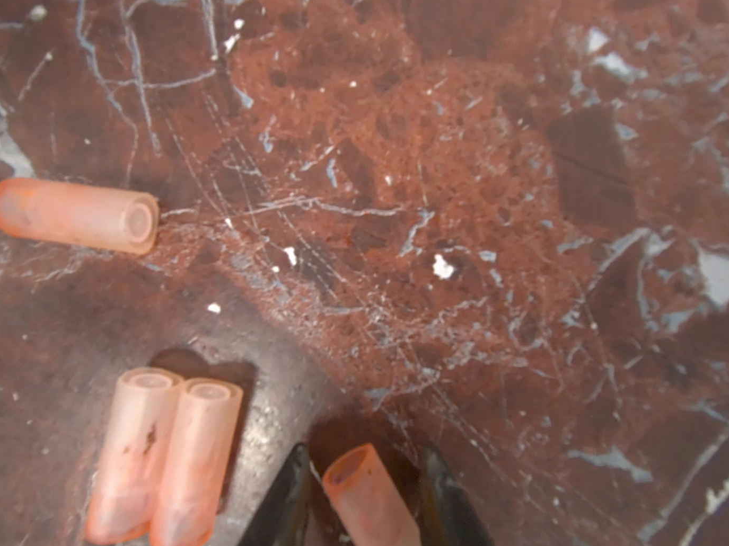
Prompt: Relative move from jaws to the lone cap at pixel (73, 216)? Roughly is fine.
Response: 0.07 m to the left, 0.06 m up and 0.02 m forward in the gripper frame.

Prompt: To have my jaws aim straight at the straddled cap at pixel (372, 508), which way in my camera view: up or down?
Response: In the picture, down.

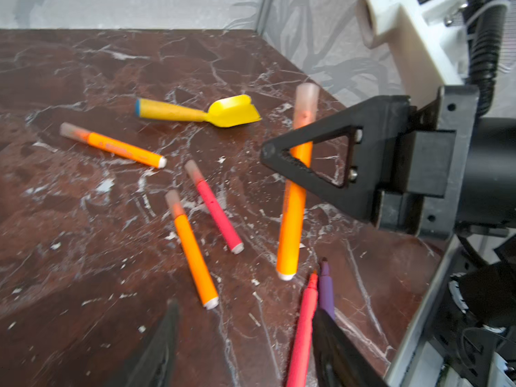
Prompt: To have my jaws aim straight at the yellow scoop at pixel (201, 112), which way in my camera view: up or down?
Response: In the picture, up.

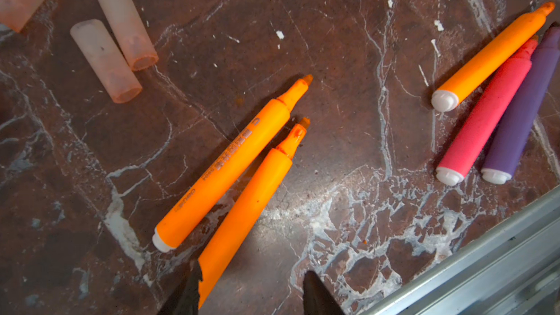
Prompt: To have my jaws aim straight at the purple pen at pixel (524, 111), which way in my camera view: up or down?
Response: In the picture, up.

